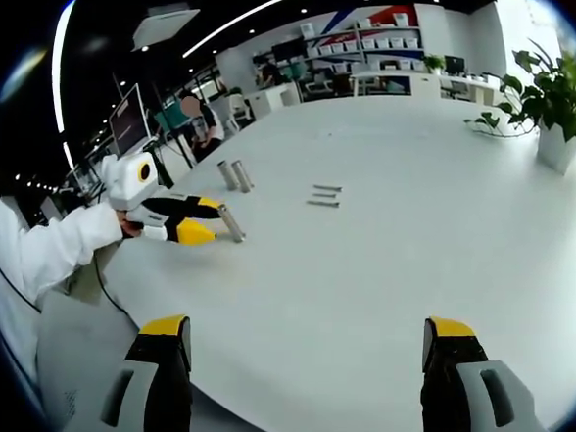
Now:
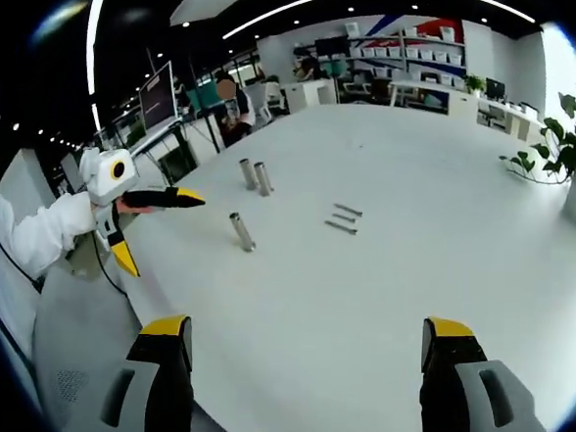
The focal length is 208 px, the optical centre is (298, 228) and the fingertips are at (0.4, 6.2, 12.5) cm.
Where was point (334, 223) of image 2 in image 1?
[316, 201]
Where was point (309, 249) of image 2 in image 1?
[296, 228]
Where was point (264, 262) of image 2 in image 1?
[255, 250]
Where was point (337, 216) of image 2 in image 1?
[318, 195]
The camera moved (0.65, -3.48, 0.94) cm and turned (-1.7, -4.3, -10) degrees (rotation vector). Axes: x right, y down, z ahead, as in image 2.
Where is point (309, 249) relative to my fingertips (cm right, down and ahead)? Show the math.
Match in image 1: (296, 228)
Lens distortion: small
Without the rotation = (296, 228) rotated by (1.7, 4.3, 10) degrees = (312, 223)
Shift in y = 223 − 249 = -26 px
Pixels from centre = 223 − 228 = -5 px
Depth = (focal length × move down − pixels from centre × move ahead) / shift = (208 × (-3.48) − (-5) × 0.94) / (-26) = (-723.84 − (-4.7)) / (-26) = -719.14 / (-26) = 27.7 cm
Right of the camera = (x − centre x) × depth / focal length = (309 − 298) × 27.7 / 208 = 1.5 cm
Down from the camera = (y − centre y) × depth / focal length = (249 − 228) × 27.7 / 208 = 2.8 cm
Offset = (right, down, depth) − fingertips = (1.5, 2.8, 27.7) − (0.4, 6.2, 12.5) = (1.1, -3.4, 15.2) cm
Would the fingertips close on that exact spot? no
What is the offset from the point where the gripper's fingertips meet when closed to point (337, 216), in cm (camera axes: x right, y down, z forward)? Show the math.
Match in image 1: (318, 195)
Lens distortion: small
Without the rotation = (318, 195) rotated by (1.7, 4.3, 10) degrees = (340, 194)
Shift in y = 194 − 216 = -22 px
Pixels from centre = 194 − 228 = -34 px
Depth = (focal length × move down − pixels from centre × move ahead) / shift = (208 × (-3.48) − (-34) × 0.94) / (-22) = (-723.84 − (-31.96)) / (-22) = -691.88 / (-22) = 31.4 cm
Right of the camera = (x − centre x) × depth / focal length = (337 − 298) × 31.4 / 208 = 5.9 cm
Down from the camera = (y − centre y) × depth / focal length = (216 − 228) × 31.4 / 208 = -1.8 cm
Offset = (right, down, depth) − fingertips = (5.9, -1.8, 31.4) − (0.4, 6.2, 12.5) = (5.5, -8.0, 18.9) cm
Would the fingertips close on that exact spot? no
